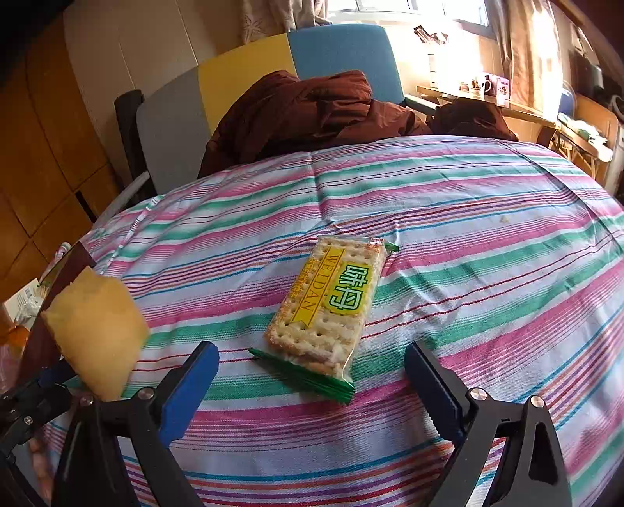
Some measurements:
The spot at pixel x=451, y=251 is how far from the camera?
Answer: About 6.1 inches.
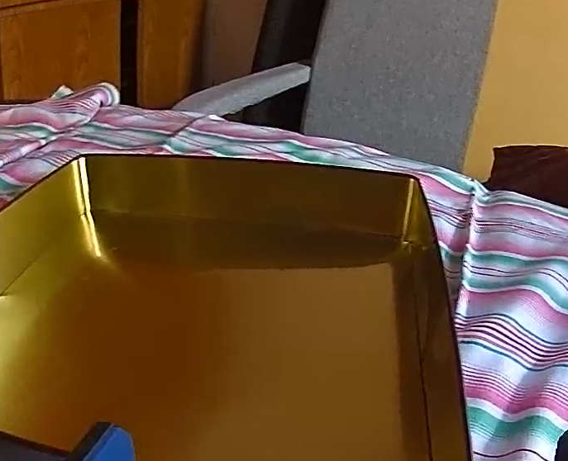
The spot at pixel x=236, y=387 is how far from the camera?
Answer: About 9.7 inches.
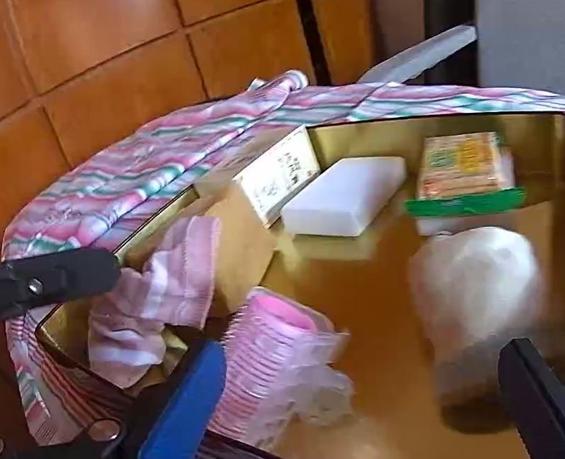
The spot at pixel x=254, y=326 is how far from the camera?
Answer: About 6.0 inches.
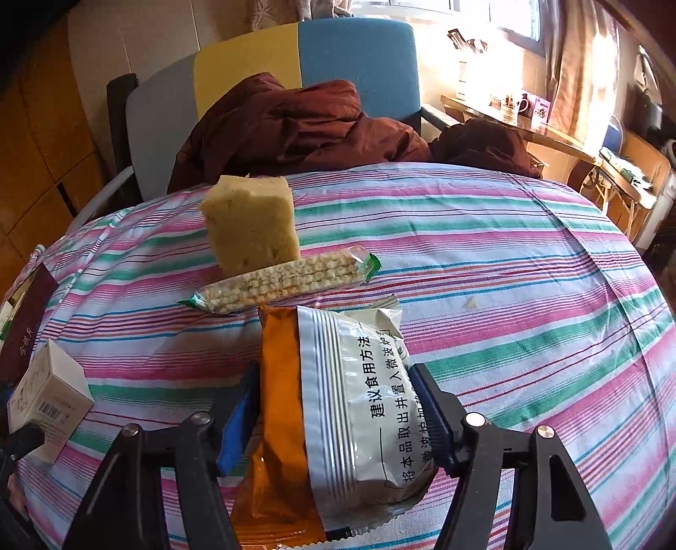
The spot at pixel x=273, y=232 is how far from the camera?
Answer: About 6.2 inches.
